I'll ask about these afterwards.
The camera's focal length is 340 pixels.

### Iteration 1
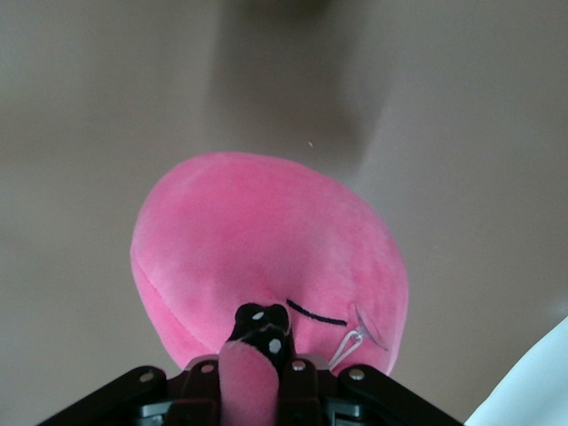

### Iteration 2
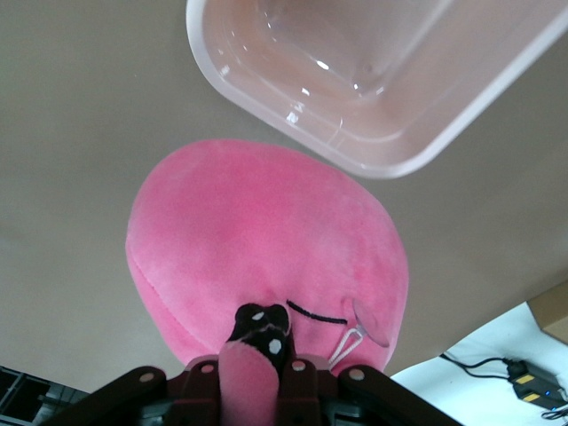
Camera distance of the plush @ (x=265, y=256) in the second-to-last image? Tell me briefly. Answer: About 18.9 cm from the camera.
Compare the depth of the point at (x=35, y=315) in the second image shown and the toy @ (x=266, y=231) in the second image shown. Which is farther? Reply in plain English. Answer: The point at (x=35, y=315) in the second image shown, by depth.
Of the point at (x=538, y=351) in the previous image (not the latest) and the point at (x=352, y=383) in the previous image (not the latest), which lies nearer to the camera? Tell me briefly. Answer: the point at (x=352, y=383) in the previous image (not the latest)
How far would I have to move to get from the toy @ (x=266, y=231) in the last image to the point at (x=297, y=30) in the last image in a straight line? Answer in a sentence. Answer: It's about 27.5 cm.
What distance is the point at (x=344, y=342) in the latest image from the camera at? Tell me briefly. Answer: 16.2 cm or so.
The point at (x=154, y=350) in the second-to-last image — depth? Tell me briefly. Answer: About 62.9 cm from the camera.
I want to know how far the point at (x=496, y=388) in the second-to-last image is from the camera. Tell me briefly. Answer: 57.0 cm, roughly.
